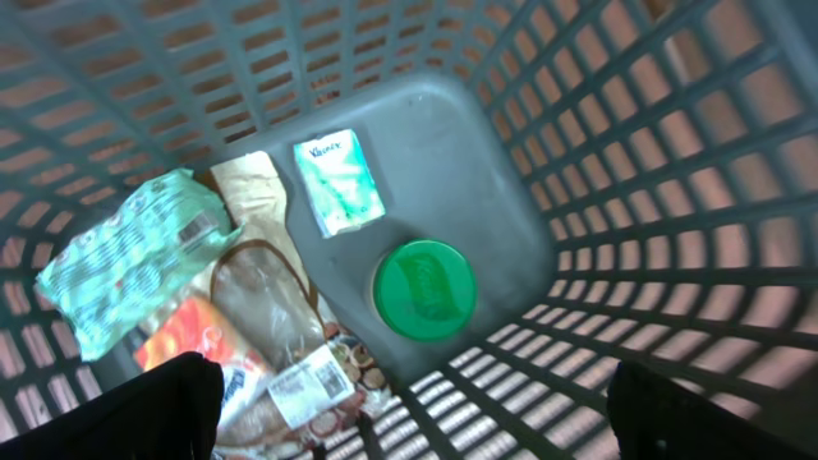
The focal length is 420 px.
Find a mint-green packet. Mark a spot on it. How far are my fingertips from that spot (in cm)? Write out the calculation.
Where the fingertips would meet: pixel (406, 378), depth ≈ 9.5 cm
Mint-green packet: pixel (341, 191), depth ≈ 32.1 cm
Ahead = object depth - fingertip depth = 32.1 - 9.5 = 22.6 cm
Right of the fingertips ≈ -5.2 cm
Down from the fingertips ≈ -6.5 cm
Straight-line distance = √(ahead² + right² + down²) = √(22.6² + (-5.2)² + (-6.5)²) = 24.1 cm
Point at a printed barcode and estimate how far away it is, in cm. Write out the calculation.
Position in the image: (202, 224)
Edge pixels: (179, 238), (212, 218)
Size in the image = √((212 - 179)² + (238 - 218)²) = 39 px
Real size ≈ 2.4 cm
Depth = focal length · real size / size in the image = 420 · 2.4 / 39 = 25.8 cm
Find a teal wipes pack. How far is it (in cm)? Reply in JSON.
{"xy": [125, 263], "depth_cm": 26.9}
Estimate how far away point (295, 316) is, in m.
0.30
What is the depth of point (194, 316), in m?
0.27
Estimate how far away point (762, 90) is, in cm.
18.3
